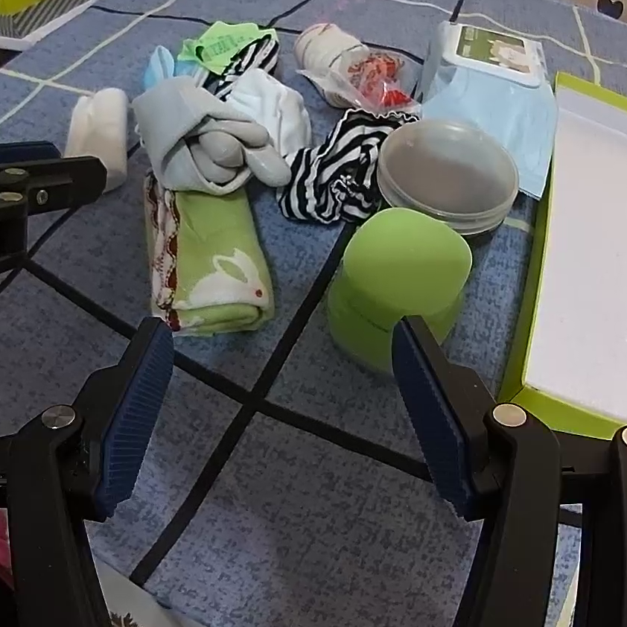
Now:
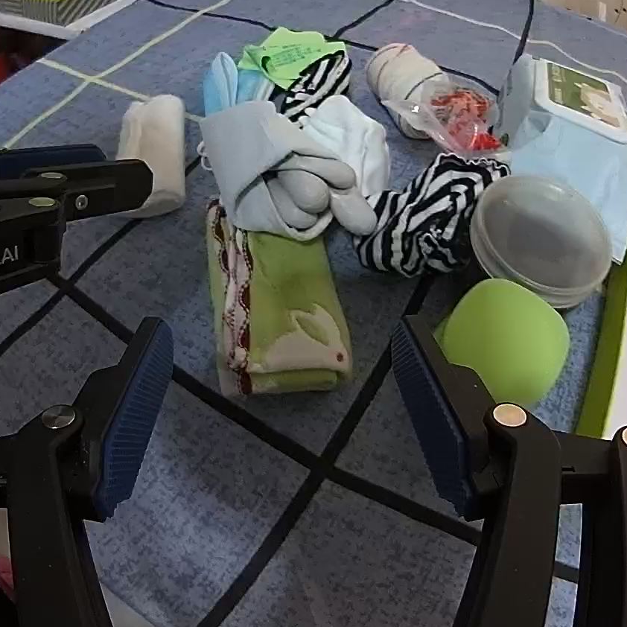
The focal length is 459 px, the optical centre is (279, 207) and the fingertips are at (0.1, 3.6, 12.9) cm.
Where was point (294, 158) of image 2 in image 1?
[210, 121]
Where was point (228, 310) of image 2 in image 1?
[157, 257]
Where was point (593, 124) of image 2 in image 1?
[501, 72]
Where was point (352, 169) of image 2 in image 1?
[266, 129]
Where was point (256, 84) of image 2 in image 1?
[191, 71]
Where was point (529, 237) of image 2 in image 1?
[432, 175]
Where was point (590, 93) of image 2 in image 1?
[503, 47]
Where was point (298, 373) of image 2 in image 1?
[220, 308]
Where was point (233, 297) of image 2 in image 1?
[161, 246]
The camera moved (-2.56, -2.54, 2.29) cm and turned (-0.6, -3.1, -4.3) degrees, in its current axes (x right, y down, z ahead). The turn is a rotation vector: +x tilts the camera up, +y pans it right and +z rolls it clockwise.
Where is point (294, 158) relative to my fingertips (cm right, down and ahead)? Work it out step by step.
In image 1: (210, 121)
Lens distortion: small
Without the rotation = (210, 121) rotated by (0.6, 3.1, 4.3) degrees = (242, 113)
Parallax in x = 242 - 294 = -52 px
Pixels from centre = 242 - 279 = -37 px
Depth = (focal length · move right - pixels from centre · move ahead) / parallax = (459 · (-2.56) - (-37) · 2.29) / (-52) = (-1175.04 - (-84.73)) / (-52) = -1090.31 / (-52) = 21.0 cm
Right of the camera = (x - centre x) · depth / focal length = (294 - 279) · 21.0 / 459 = 0.7 cm
Down from the camera = (y - centre y) · depth / focal length = (158 - 207) · 21.0 / 459 = -2.2 cm
Offset = (right, down, depth) - fingertips = (0.7, -2.2, 21.0) - (0.1, 3.6, 12.9) = (0.6, -5.8, 8.1) cm
Between the fingers? no
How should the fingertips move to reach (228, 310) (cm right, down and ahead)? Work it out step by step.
In image 1: (157, 257)
Lens distortion: small
Without the rotation = (157, 257) rotated by (0.6, 3.1, 4.3) degrees = (180, 243)
Parallax in y = 243 - 310 = -67 px
Pixels from centre = 243 - 207 = 36 px
Depth = (focal length · move down - pixels from centre · move ahead) / parallax = (459 · (-2.54) - 36 · 2.29) / (-67) = (-1165.86 - 82.44) / (-67) = -1248.3 / (-67) = 18.6 cm
Right of the camera = (x - centre x) · depth / focal length = (228 - 279) · 18.6 / 459 = -2.1 cm
Down from the camera = (y - centre y) · depth / focal length = (310 - 207) · 18.6 / 459 = 4.2 cm
Offset = (right, down, depth) - fingertips = (-2.1, 4.2, 18.6) - (0.1, 3.6, 12.9) = (-2.2, 0.6, 5.7) cm
Between the fingers? no
